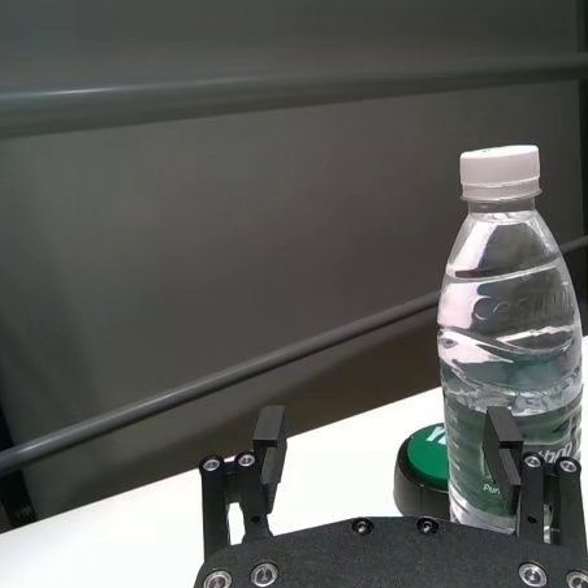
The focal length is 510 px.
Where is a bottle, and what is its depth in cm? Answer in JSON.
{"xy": [509, 315], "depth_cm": 20.5}
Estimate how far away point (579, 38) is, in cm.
114.3
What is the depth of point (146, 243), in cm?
74.5
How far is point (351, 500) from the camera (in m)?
0.349
